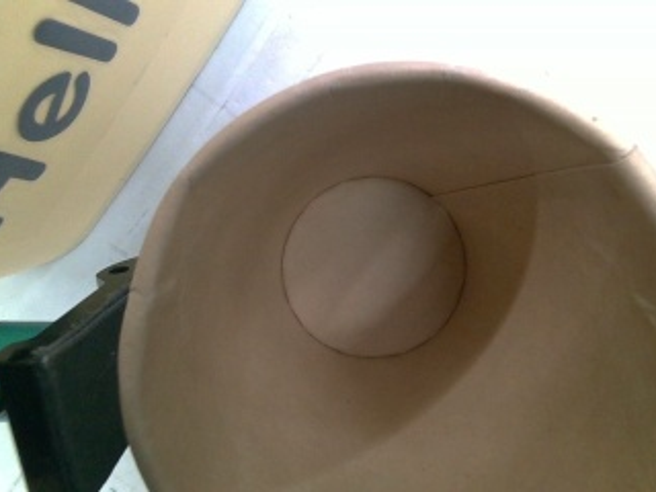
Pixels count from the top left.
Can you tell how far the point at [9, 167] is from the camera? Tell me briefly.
The distance from the camera to the point at [9, 167] is 81 mm.
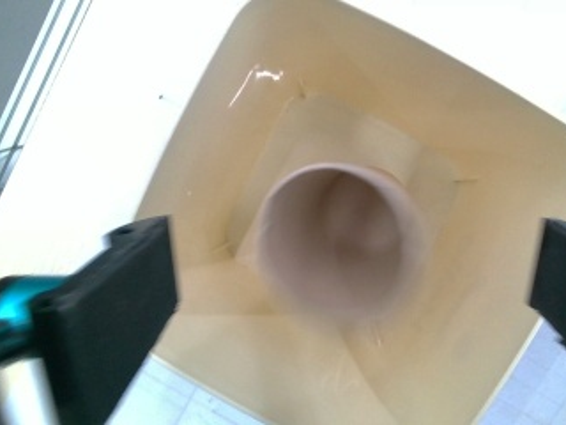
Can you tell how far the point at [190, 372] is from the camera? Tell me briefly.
The distance from the camera to the point at [190, 372] is 155 mm.
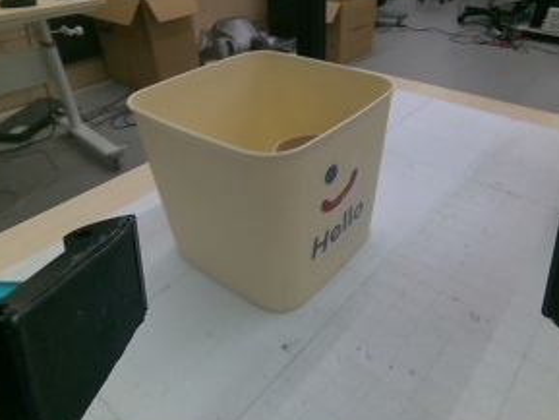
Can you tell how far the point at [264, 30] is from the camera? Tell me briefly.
The distance from the camera to the point at [264, 30] is 2957 mm.
